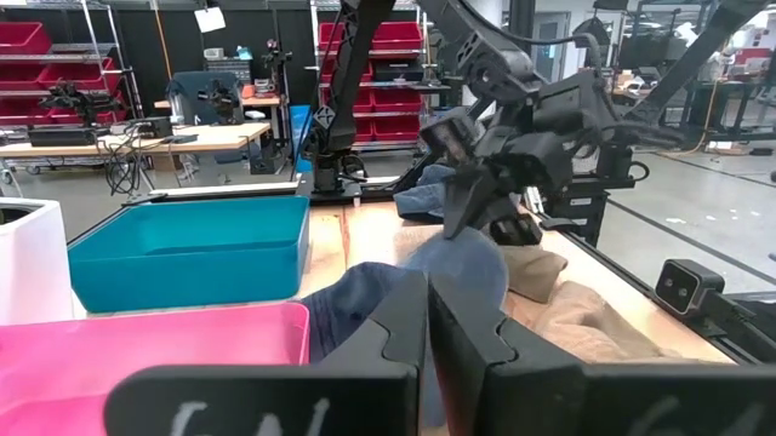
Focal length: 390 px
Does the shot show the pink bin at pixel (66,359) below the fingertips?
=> Yes.
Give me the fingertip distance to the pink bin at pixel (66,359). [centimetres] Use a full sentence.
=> Distance from the claw tips to the pink bin at pixel (66,359) is estimated at 35.3 centimetres.
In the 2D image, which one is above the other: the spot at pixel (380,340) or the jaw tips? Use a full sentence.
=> The jaw tips appear above the spot at pixel (380,340) in the 2D image.
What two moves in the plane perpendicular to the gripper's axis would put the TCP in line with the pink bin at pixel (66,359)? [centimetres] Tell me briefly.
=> It's 27.3 centimetres left and 15.6 centimetres down.
